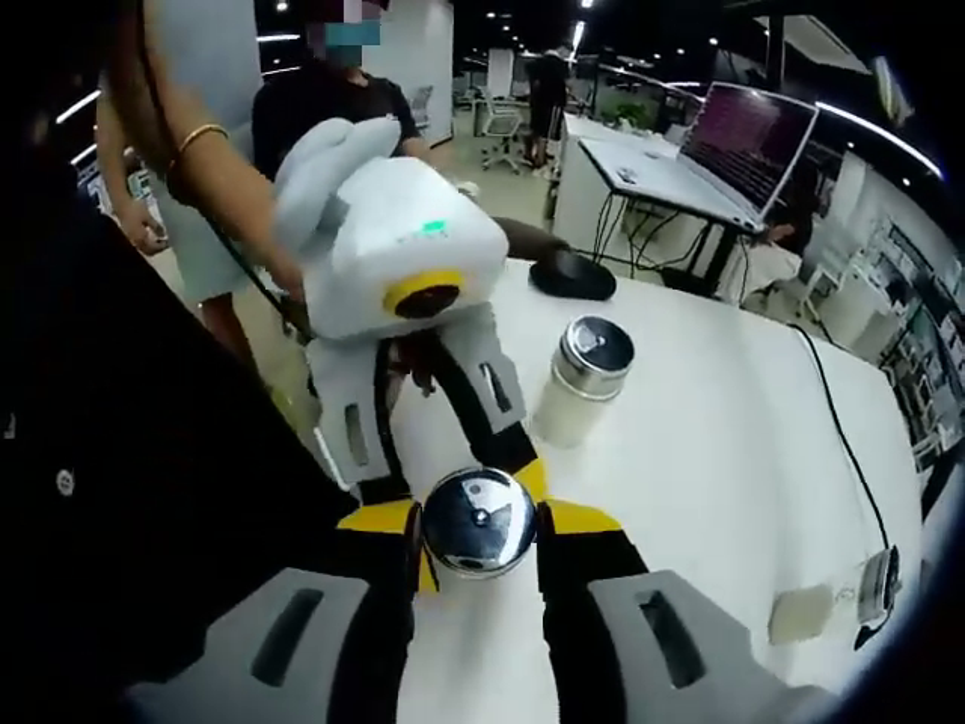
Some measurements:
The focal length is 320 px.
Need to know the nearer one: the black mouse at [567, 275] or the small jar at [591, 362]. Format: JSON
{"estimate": "small jar"}
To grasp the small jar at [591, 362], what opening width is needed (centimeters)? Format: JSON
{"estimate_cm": 4.1}
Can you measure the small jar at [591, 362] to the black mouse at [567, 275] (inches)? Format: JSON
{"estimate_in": 8.1}
